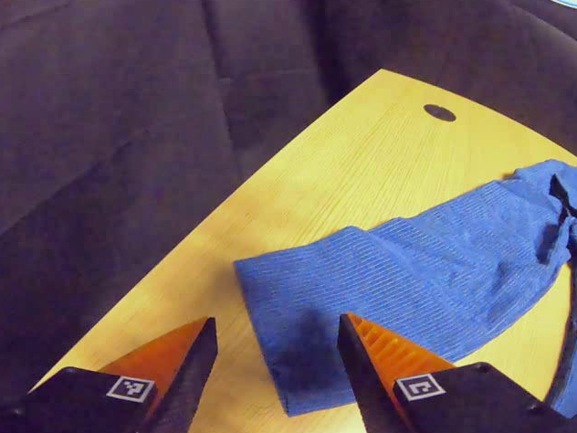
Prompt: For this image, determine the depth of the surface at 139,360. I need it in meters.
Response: 0.089 m

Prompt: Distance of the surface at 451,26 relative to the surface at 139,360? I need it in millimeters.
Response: 571 mm

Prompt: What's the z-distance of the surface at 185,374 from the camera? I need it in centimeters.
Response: 9.0 cm

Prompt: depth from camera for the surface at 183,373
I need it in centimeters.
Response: 8.9 cm

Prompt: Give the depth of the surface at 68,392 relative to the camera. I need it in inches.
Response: 2.1 in

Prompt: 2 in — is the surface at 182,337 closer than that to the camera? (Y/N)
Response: N

